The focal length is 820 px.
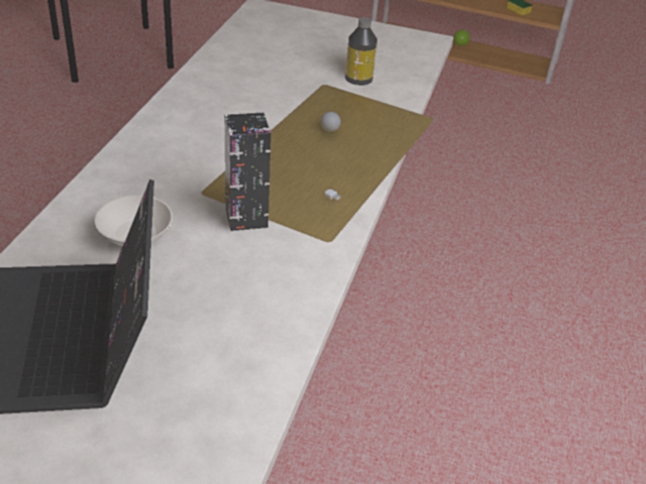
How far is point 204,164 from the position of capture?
1651 millimetres

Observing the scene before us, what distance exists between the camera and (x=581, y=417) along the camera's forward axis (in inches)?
81.11

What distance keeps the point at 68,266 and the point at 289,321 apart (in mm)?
386

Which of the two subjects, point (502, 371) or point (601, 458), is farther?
point (502, 371)

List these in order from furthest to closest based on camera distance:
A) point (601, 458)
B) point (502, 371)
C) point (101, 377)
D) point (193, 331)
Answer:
point (502, 371) → point (601, 458) → point (193, 331) → point (101, 377)

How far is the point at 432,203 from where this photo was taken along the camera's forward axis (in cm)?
272.0

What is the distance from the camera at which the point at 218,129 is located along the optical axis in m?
1.756

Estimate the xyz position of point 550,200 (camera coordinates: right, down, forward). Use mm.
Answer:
(772, -142, 2778)

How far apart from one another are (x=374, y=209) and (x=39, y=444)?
29.47 inches

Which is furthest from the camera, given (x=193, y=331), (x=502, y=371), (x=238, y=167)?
(x=502, y=371)

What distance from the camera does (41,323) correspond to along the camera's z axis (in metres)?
1.271

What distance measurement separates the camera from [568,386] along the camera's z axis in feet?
7.013

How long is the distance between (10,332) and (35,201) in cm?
142.9

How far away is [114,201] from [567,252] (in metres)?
1.581

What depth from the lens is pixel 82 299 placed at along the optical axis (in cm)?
131.5

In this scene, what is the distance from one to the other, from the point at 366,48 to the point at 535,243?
39.86 inches

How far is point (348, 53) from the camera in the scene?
191.4 cm

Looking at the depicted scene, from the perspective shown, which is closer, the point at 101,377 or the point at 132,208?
the point at 101,377

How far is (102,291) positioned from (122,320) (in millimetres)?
170

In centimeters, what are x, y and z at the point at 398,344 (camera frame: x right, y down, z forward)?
(20.3, 27.7, 221.4)

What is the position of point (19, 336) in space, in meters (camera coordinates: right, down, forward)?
(-0.462, 0.144, 1.248)

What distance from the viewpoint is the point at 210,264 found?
142.0 cm
